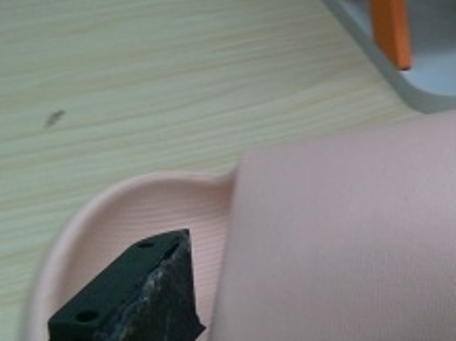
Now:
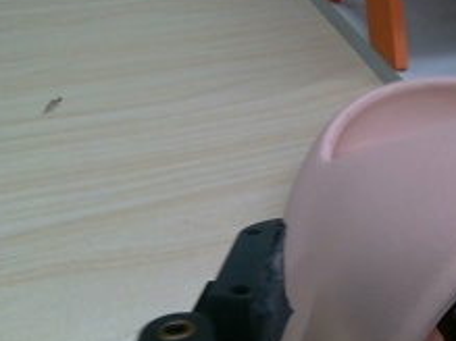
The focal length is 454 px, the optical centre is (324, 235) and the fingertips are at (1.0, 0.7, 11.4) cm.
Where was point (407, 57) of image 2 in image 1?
[410, 55]
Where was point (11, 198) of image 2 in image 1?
[9, 216]
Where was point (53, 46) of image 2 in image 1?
[58, 57]
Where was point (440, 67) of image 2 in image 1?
[444, 64]
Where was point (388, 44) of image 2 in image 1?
[390, 43]
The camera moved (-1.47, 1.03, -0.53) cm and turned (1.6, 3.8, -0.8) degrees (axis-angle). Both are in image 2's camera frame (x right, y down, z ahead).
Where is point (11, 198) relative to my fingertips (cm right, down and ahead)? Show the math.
Same point in image 1: (9, 216)
Lens distortion: small
With the camera's turn undone = (9, 216) rotated by (-1.6, -3.8, 0.8) degrees = (-37, 223)
Shift in x = -37 - 11 = -48 px
Pixels from centre = -37 - 324 = -361 px
Depth = (focal length * move right - pixels from centre * move ahead) / shift = (454 * (-1.47) - (-361) * (-0.53)) / (-48) = (-667.38 - 191.33) / (-48) = -858.71 / (-48) = 17.9 cm
Right of the camera ~ -12.5 cm
Down from the camera ~ -1.5 cm
From the fingertips = (right, down, depth) - fingertips = (-12.5, -1.5, 17.9) - (1.0, 0.7, 11.4) = (-13.5, -2.2, 6.5) cm
Would the fingertips close on that exact spot? no
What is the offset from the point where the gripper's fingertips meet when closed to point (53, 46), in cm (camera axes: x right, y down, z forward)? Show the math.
Same point in image 1: (58, 57)
Lens distortion: small
With the camera's turn undone = (58, 57) rotated by (-1.6, -3.8, 0.8) degrees = (22, 60)
Shift in x = 22 - 53 = -31 px
Pixels from centre = 22 - 324 = -302 px
Depth = (focal length * move right - pixels from centre * move ahead) / shift = (454 * (-1.47) - (-302) * (-0.53)) / (-31) = (-667.38 - 160.06) / (-31) = -827.44 / (-31) = 26.7 cm
Right of the camera ~ -16.2 cm
Down from the camera ~ -11.2 cm
From the fingertips = (right, down, depth) - fingertips = (-16.2, -11.2, 26.7) - (1.0, 0.7, 11.4) = (-17.2, -11.9, 15.3) cm
Would the fingertips close on that exact spot? no
